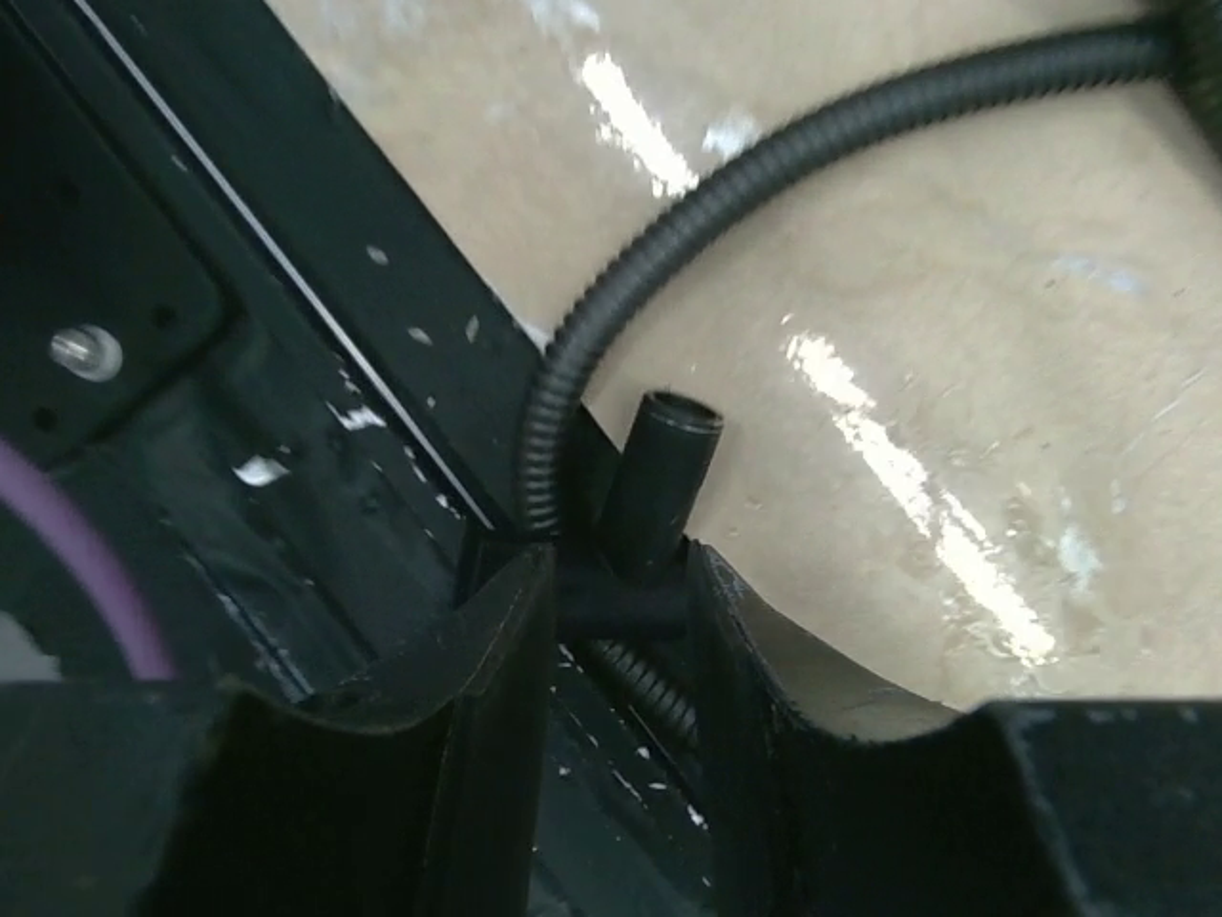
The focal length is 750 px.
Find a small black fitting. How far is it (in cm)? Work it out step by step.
Position in the image: (676, 430)
Endpoints: (616, 474), (693, 502)
Apparent span = √((693 − 616)² + (502 − 474)²) = 82 px
True span ≈ 1.9 cm
Distance = focal length × true span ÷ apparent span = 750 × 1.9 ÷ 82 = 17.4 cm
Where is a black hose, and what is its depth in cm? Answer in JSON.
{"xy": [1131, 52], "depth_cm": 16.7}
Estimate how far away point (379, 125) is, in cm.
18.6
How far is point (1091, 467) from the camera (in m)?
0.180
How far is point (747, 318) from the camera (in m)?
0.183
